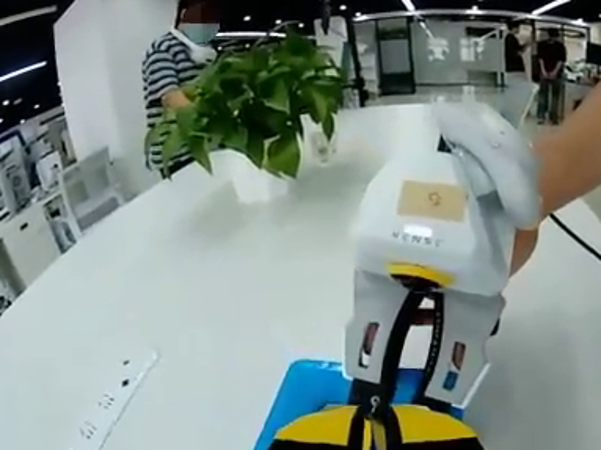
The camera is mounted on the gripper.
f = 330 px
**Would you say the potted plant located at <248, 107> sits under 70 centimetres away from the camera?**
yes

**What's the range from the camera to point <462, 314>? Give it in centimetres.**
15.3

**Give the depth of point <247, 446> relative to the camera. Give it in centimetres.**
22.1

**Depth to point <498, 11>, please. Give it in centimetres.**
413.6

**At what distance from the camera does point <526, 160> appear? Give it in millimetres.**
101

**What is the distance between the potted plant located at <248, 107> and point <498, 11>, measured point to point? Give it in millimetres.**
6074

